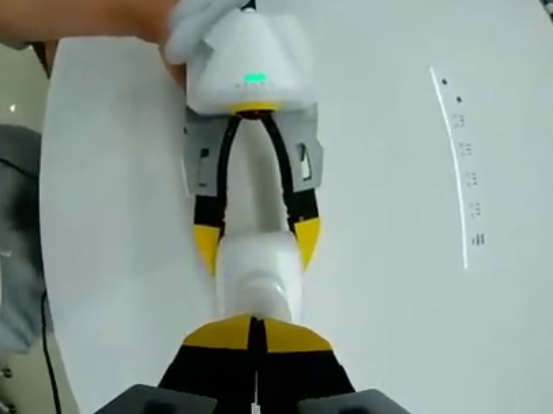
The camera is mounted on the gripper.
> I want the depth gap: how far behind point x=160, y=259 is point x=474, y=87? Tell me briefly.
In this image, point x=474, y=87 is behind point x=160, y=259 by roughly 5.7 centimeters.
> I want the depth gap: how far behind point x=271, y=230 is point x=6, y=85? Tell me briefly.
In this image, point x=6, y=85 is behind point x=271, y=230 by roughly 51.2 centimeters.
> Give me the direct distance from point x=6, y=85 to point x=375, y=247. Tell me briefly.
Measured in 3D, the distance from point x=6, y=85 to point x=375, y=247 is 163.6 centimeters.
